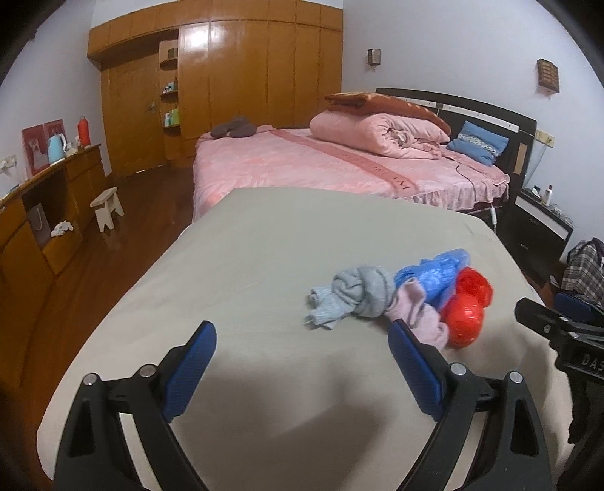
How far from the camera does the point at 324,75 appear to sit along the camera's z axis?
8.369 ft

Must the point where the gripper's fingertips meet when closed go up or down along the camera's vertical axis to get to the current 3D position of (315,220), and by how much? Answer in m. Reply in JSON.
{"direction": "up", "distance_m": 0.091}

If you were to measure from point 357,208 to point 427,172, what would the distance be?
0.756 meters

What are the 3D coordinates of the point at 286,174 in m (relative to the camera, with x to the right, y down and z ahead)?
(-0.049, -0.267, 0.712)

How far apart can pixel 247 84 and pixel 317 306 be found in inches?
124.02

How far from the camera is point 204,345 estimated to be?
95 millimetres

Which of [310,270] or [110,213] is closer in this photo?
[310,270]

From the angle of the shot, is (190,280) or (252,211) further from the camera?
(252,211)

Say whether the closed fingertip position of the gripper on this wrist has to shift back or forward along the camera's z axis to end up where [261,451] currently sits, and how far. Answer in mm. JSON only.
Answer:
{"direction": "back", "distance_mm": 22}

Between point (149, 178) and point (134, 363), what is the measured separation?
305.3cm

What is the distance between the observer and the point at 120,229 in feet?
4.503

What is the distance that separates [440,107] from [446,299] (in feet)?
7.426

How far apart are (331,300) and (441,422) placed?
0.486 feet

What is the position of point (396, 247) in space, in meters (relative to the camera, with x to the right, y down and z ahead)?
(0.128, -0.013, 0.297)

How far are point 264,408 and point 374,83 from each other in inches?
125.24

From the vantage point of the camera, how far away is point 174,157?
260.1cm

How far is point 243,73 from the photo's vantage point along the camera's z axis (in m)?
2.167

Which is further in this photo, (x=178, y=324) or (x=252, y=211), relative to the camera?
(x=252, y=211)

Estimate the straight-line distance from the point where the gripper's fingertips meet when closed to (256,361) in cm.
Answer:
6.9

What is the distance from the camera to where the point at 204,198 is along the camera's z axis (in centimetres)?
59.8

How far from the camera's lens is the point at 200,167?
33.85 inches

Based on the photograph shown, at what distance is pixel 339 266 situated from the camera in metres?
0.263

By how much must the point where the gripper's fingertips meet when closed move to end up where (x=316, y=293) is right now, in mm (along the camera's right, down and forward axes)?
(13, -3, 74)

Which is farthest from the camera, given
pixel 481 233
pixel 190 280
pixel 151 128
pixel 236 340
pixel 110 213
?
pixel 151 128

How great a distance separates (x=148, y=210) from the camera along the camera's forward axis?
1.614 metres

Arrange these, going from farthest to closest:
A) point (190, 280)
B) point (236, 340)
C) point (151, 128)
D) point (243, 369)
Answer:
1. point (151, 128)
2. point (190, 280)
3. point (236, 340)
4. point (243, 369)

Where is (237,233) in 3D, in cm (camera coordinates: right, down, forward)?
(-9.1, -3.4, 31.7)
